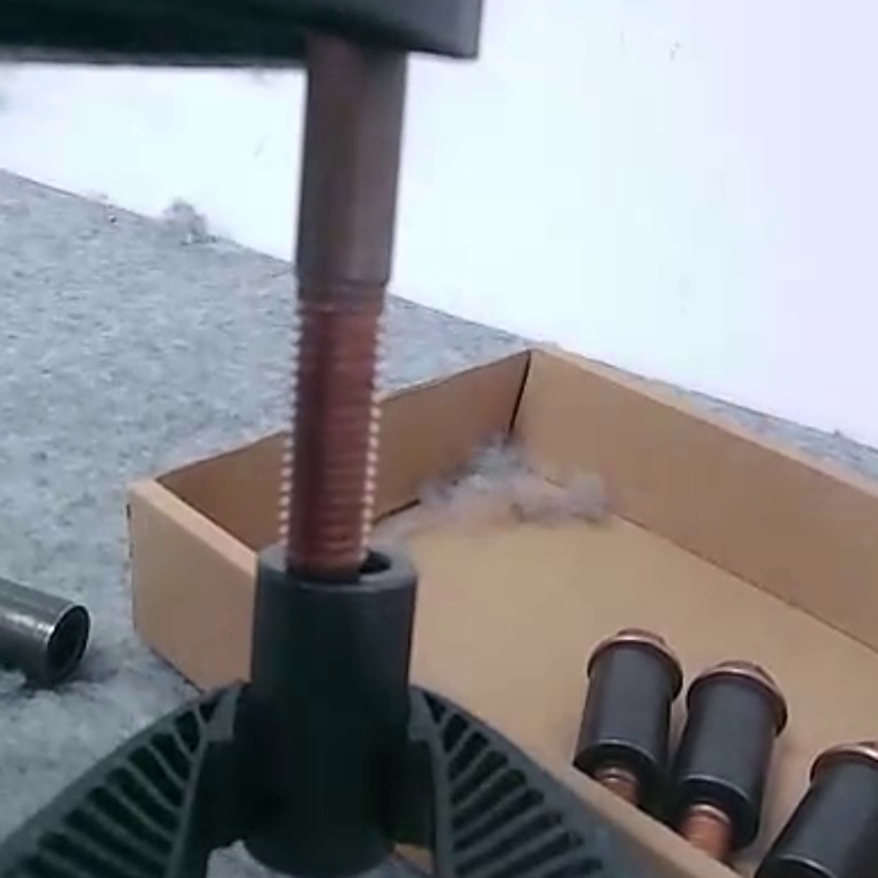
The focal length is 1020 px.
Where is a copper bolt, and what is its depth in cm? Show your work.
Position in the image: (355, 82)
Opposite edges: (327, 578), (358, 46)
Span in pixels = sqrt((358 - 327)^2 + (578 - 46)^2) = 533 px
True span ≈ 5.3 cm
Distance = focal length * true span / span in pixels = 1020 * 5.3 / 533 = 10.1 cm
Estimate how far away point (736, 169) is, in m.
0.429
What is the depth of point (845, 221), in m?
0.416
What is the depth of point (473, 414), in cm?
34.7
